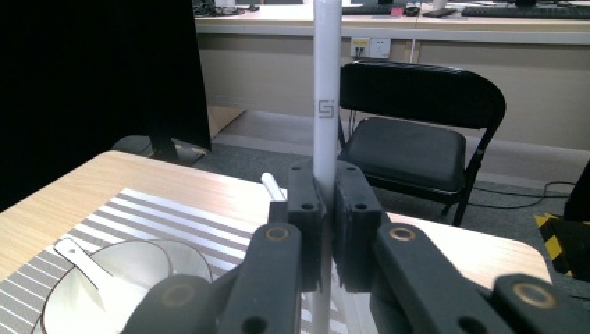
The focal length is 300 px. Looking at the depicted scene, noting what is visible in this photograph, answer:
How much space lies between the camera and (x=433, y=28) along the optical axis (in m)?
1.21

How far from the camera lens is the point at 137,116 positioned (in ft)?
5.63

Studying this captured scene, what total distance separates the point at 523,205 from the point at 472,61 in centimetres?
69.6

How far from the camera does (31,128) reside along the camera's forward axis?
4.170 feet

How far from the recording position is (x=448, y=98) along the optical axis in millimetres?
721

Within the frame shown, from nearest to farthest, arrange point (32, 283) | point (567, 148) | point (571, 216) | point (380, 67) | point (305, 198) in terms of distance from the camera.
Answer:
1. point (305, 198)
2. point (32, 283)
3. point (380, 67)
4. point (571, 216)
5. point (567, 148)

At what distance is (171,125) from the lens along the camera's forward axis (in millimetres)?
1635

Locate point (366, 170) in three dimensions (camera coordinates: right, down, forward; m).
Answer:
(0.231, 0.015, 0.963)

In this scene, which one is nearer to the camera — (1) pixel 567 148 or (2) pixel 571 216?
(2) pixel 571 216

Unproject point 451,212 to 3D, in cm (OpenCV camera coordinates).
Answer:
(70.1, 20.7, 134.1)

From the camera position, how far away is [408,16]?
1349 mm

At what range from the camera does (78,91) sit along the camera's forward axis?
1.42 metres

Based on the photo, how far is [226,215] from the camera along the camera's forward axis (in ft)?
1.56

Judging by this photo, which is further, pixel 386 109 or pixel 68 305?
pixel 386 109

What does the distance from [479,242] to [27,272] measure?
60.9 centimetres

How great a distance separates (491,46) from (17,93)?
190.4 cm

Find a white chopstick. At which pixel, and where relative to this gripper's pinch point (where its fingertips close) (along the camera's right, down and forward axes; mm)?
[327, 84], offset (1, -30, -27)

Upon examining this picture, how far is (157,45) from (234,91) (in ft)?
1.66
